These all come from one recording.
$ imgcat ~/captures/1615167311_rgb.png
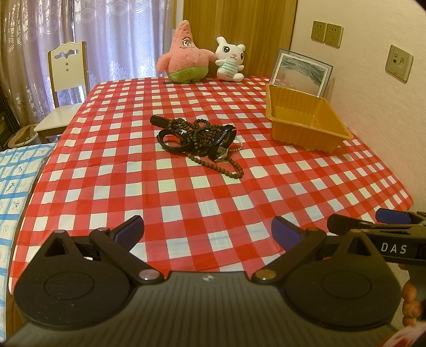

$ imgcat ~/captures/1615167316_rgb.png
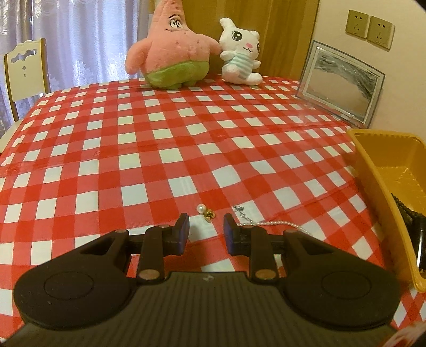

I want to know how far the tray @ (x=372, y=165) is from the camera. Roughly 19.2 cm
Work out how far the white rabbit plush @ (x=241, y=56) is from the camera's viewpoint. Roughly 42.0 cm
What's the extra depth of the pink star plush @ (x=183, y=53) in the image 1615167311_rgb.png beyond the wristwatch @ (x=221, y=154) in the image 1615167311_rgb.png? Roughly 23.6 cm
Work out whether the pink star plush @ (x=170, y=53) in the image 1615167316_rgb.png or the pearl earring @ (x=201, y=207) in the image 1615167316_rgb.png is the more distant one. The pink star plush
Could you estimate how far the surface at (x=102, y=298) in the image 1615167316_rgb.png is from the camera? Roughly 4.4 cm
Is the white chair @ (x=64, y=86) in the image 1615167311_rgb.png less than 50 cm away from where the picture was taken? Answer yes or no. No
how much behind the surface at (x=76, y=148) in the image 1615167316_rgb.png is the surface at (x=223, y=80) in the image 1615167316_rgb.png Roughly 25.2 cm
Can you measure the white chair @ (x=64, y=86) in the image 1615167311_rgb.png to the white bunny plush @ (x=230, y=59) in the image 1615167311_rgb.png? Roughly 138.1 cm
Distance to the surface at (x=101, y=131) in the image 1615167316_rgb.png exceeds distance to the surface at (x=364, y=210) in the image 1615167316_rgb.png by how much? Roughly 6.5 cm
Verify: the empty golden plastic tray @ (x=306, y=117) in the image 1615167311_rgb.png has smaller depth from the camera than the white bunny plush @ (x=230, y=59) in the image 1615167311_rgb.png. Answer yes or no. Yes
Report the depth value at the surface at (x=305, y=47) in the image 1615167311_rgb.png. Roughly 65.2 cm
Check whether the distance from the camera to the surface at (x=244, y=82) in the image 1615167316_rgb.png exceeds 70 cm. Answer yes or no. No
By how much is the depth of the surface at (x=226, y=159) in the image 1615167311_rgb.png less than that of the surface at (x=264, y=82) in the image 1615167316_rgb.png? 14.9 cm
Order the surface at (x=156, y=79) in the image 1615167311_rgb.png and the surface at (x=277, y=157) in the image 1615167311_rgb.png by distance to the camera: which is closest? The surface at (x=277, y=157) in the image 1615167311_rgb.png
